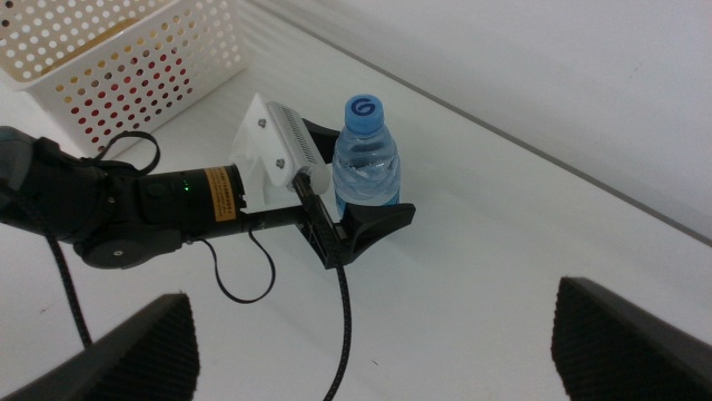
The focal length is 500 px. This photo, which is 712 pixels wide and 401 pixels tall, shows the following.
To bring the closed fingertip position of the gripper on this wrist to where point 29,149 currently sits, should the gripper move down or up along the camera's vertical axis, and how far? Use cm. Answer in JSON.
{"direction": "up", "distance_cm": 6.2}

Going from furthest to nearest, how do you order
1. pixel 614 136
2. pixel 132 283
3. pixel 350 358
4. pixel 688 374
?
pixel 614 136, pixel 132 283, pixel 350 358, pixel 688 374

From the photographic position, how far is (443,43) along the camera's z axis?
0.620 metres

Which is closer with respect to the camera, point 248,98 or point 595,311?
point 595,311

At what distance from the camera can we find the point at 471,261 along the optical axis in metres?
0.512

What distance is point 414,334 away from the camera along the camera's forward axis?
0.466 metres

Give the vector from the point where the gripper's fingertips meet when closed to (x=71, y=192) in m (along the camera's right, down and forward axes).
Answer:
(-0.175, -0.039, 0.188)

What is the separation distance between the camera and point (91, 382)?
81 millimetres

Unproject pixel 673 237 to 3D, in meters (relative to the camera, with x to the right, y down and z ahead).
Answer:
(0.339, 0.036, 0.526)

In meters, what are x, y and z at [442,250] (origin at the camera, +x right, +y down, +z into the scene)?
(0.097, 0.048, 0.519)

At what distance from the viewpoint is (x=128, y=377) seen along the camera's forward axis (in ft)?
0.296

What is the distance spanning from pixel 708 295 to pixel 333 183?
0.380 metres

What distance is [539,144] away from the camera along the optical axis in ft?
2.050

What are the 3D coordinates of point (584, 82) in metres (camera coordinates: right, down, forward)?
(0.245, -0.125, 0.525)

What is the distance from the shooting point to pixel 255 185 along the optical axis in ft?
1.215

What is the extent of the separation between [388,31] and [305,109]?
157 millimetres

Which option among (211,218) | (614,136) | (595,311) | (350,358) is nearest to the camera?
(595,311)

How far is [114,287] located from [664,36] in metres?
0.556

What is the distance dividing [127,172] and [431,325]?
294 millimetres

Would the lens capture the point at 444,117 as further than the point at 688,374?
Yes

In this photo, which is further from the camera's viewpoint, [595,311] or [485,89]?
[485,89]

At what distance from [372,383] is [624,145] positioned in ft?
1.205

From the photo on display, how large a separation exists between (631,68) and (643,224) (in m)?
0.166

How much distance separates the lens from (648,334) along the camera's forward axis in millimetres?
86

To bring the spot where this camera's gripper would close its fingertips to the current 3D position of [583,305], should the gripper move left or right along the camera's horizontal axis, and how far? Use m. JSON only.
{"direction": "right", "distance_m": 0.041}

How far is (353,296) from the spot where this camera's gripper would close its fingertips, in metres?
0.373

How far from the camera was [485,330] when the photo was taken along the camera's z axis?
18.48 inches
